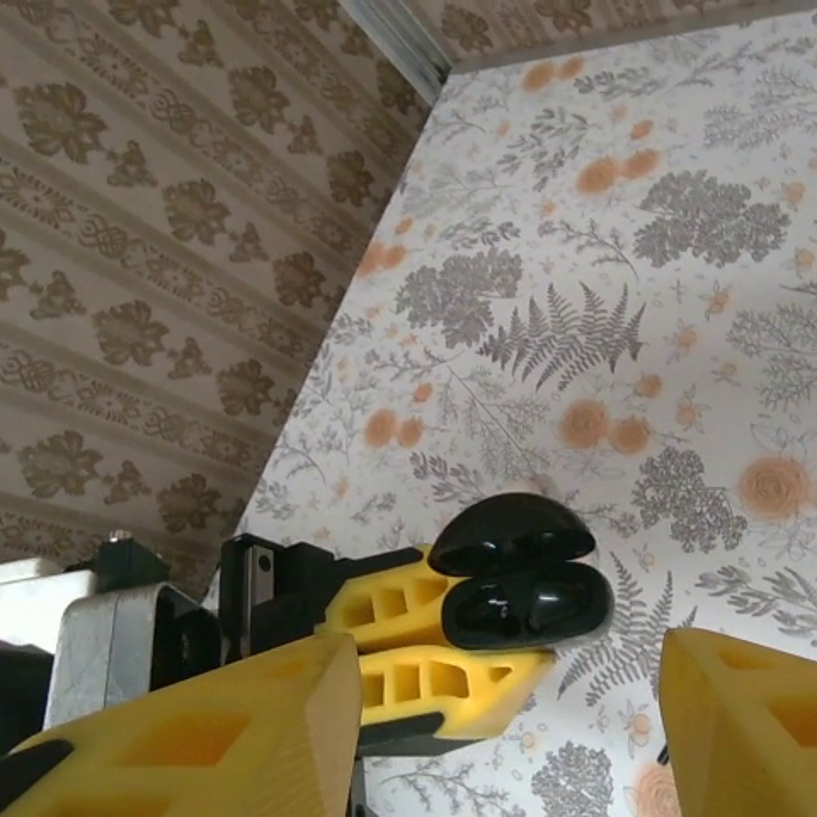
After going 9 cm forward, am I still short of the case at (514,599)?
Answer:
No.
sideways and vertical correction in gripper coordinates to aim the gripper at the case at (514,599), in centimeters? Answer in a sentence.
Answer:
In gripper coordinates, pointing the fingers straight at the case at (514,599) calls for a shift of 0.3 cm right and 5.3 cm down.
